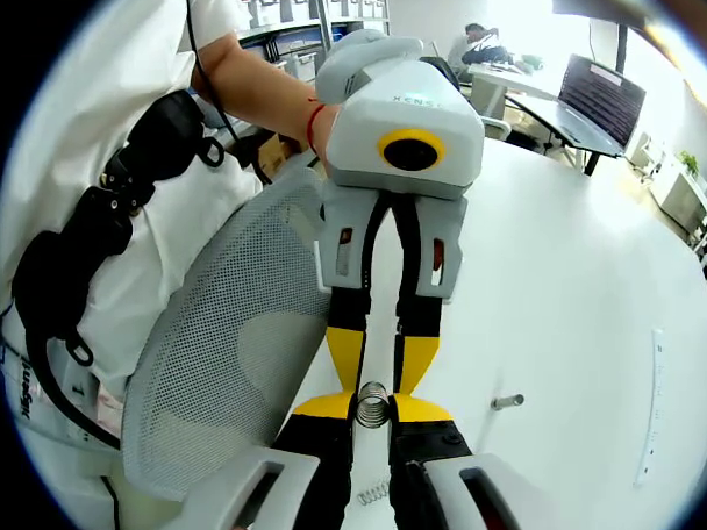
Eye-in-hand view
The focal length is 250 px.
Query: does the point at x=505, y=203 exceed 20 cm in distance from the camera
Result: Yes.
